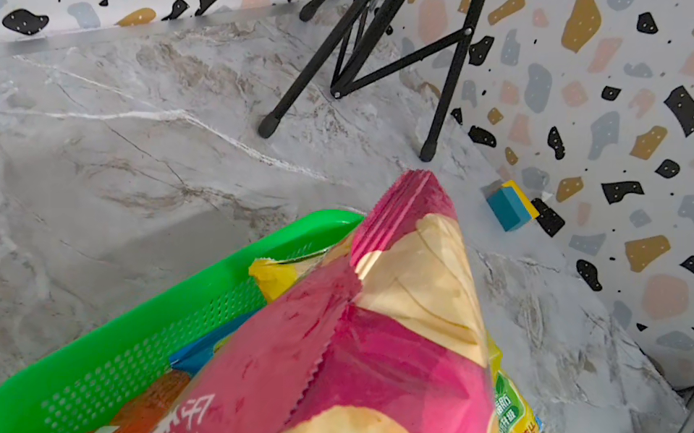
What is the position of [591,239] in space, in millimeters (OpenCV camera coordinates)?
(334, 40, 805)

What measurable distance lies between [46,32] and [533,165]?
2.240ft

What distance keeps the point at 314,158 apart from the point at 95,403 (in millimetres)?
389

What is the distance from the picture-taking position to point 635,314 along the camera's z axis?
0.796m

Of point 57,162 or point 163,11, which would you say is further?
point 163,11

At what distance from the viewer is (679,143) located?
2.370 feet

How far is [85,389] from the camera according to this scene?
261mm

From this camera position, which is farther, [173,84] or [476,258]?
[476,258]

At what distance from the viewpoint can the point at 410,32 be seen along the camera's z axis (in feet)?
2.868

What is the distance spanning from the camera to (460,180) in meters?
0.731

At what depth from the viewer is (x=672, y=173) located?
2.407 feet

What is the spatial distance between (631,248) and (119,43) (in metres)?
0.712

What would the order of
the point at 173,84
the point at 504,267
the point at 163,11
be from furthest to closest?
the point at 504,267 > the point at 163,11 > the point at 173,84

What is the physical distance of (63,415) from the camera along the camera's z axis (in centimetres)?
25.3

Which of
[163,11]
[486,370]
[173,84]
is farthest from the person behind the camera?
[163,11]

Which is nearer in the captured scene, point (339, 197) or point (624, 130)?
point (339, 197)

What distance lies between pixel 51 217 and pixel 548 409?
0.550 meters

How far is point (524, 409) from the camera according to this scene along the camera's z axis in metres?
0.377

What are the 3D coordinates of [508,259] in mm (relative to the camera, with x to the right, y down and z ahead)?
(195, 57, 689)

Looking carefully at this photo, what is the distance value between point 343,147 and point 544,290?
0.308 meters

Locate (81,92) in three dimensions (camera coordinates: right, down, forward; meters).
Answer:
(-0.274, -0.121, 0.474)

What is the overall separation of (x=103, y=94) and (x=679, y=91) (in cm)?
66.6

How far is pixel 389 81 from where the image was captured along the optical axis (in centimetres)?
77.4
